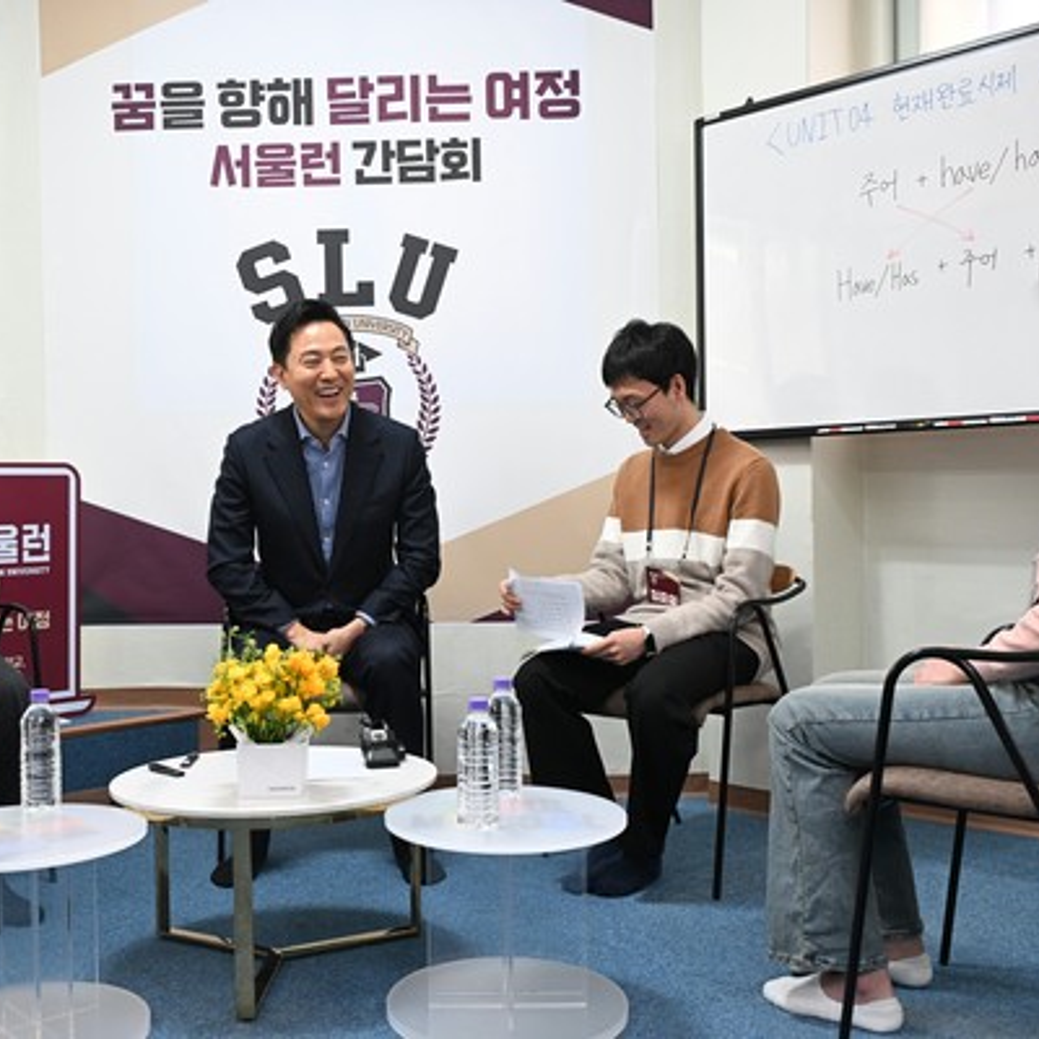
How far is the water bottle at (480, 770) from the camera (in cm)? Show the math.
Opposite edges: (477, 696), (477, 827)
Physical span ≈ 21.0 cm
Span in pixels = 827 − 696 = 131 px
Focal length ≈ 1300 px
Distance from the camera = focal length × physical span / span in pixels = 1300 × 21.0 / 131 = 208.4 cm
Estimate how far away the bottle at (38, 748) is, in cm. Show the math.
Opposite edges: (40, 688), (40, 808)
Physical span ≈ 20.5 cm
Span in pixels = 808 − 688 = 120 px
Distance from the camera = focal length × physical span / span in pixels = 1300 × 20.5 / 120 = 222.1 cm
